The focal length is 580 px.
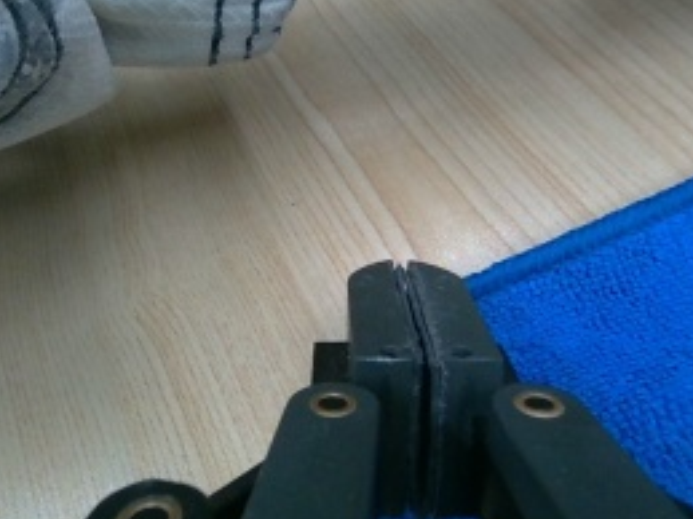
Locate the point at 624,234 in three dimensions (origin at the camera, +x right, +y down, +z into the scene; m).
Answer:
(0.066, -0.006, 0.138)

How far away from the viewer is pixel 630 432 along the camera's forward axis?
0.378ft

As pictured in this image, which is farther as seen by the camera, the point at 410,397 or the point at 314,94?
the point at 314,94

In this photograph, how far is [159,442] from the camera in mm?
126

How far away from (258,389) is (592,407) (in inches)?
2.81

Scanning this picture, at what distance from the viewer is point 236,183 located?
0.160m

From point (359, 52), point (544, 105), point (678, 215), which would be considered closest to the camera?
point (678, 215)

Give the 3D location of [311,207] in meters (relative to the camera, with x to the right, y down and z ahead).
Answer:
(-0.009, -0.014, 0.153)

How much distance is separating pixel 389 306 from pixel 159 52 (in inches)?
3.41

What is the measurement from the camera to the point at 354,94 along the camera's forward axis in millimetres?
171

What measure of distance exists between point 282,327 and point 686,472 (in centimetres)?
8.8

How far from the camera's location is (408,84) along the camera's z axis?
17.1 centimetres

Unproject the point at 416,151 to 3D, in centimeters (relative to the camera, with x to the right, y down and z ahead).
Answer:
(1.9, -2.9, 15.8)

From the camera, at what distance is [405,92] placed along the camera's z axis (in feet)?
0.556

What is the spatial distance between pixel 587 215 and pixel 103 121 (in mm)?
143

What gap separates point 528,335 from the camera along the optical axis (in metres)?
0.128

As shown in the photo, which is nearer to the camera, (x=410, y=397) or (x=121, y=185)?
(x=410, y=397)

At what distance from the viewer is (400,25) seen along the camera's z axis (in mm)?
185

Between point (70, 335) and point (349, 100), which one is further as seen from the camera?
point (349, 100)

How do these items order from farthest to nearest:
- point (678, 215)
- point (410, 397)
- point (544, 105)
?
1. point (544, 105)
2. point (678, 215)
3. point (410, 397)

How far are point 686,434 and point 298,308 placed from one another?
0.282ft

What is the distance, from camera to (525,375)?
0.124m

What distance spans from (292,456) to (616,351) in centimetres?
8.9
